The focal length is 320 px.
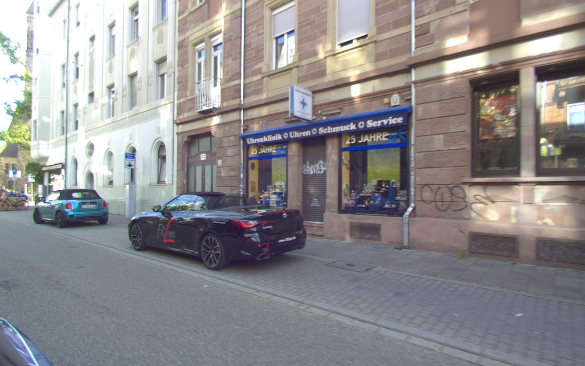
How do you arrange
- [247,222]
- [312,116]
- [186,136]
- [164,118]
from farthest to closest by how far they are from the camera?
[164,118], [186,136], [312,116], [247,222]

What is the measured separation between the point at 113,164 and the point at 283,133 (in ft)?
44.1

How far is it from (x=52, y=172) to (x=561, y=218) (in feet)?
109

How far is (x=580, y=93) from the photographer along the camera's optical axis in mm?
8992

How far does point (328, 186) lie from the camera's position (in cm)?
889

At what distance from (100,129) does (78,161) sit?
436cm

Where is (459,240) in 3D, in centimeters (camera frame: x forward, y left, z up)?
(661, -335, -111)

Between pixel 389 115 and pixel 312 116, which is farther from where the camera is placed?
pixel 312 116

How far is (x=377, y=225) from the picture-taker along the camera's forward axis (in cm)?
786

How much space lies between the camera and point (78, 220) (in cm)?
1198

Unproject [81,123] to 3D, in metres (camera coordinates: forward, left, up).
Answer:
(21.80, 14.59, 3.96)

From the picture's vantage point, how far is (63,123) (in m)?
25.2

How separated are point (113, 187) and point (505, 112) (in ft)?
60.7

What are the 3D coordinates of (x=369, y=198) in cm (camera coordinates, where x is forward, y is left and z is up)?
(847, -201, -38)

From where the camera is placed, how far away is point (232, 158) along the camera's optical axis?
1124cm

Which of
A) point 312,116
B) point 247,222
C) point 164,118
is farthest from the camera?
point 164,118

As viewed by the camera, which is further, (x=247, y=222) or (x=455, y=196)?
(x=455, y=196)

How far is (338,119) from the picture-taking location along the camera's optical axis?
8508 mm

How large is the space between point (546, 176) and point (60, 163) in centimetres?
2941

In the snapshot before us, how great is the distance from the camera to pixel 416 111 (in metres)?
7.29

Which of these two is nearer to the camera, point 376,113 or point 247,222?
point 247,222

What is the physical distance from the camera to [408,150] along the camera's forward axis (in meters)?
7.53

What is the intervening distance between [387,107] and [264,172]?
533cm
